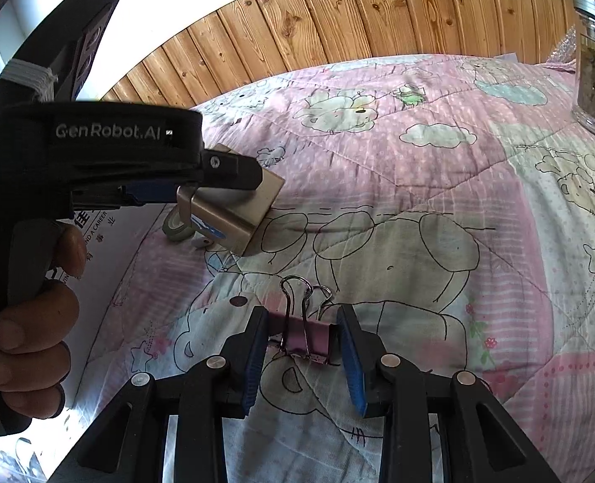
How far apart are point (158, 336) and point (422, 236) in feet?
0.613

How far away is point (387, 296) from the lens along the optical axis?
12.3 cm

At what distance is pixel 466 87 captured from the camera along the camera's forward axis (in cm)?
22.8

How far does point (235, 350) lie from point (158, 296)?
131 mm

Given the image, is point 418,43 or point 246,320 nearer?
point 246,320

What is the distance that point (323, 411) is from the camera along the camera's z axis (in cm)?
9.8

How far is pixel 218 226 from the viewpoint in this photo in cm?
14.3

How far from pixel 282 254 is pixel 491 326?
0.425 ft

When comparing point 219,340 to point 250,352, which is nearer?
point 250,352

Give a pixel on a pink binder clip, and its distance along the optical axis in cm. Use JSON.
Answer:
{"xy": [304, 336], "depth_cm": 11.2}

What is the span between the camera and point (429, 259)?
12.7 cm

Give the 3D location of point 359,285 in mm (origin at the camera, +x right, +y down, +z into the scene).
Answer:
(33, 23, 133)

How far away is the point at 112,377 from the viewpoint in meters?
0.144

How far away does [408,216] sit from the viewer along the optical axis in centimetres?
14.9

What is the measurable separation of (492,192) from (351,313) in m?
0.130

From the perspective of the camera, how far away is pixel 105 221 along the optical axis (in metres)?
0.176

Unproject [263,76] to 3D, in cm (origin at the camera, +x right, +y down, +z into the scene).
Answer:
(-7.6, -36.5, 47.9)
